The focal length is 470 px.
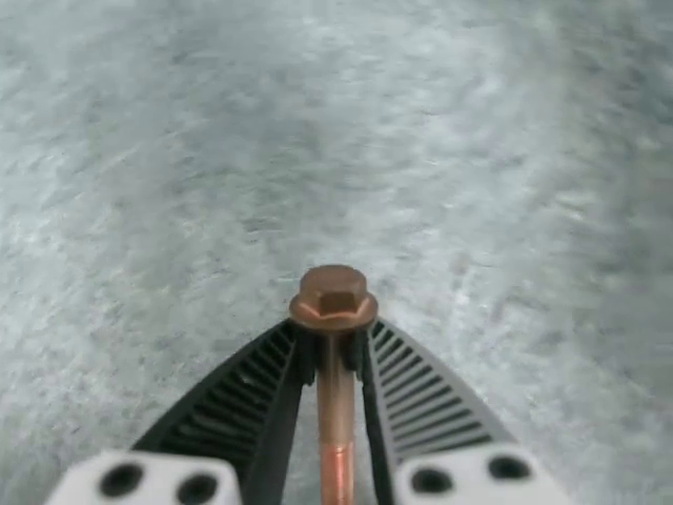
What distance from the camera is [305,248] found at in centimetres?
19.0

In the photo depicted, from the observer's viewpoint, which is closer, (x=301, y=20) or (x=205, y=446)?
(x=205, y=446)

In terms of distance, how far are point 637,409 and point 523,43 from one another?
14.8 centimetres

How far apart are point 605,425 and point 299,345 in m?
0.134

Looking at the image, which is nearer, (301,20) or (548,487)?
(548,487)

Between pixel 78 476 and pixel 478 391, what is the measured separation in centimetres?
14.9

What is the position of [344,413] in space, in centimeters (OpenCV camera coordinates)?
(0.2, 4.4, 12.9)

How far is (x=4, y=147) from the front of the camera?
0.199 m

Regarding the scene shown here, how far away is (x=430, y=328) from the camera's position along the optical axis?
0.186 m

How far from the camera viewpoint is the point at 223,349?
0.625 feet

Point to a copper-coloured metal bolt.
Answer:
[335, 301]

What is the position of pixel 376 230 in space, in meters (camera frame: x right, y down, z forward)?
(0.016, -0.009, 0.189)

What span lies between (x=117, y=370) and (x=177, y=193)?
0.249ft

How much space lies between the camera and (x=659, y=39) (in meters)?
0.186

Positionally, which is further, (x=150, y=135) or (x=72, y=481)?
(x=150, y=135)

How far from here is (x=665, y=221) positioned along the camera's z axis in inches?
7.21

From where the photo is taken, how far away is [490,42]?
190 millimetres

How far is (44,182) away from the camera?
197 mm
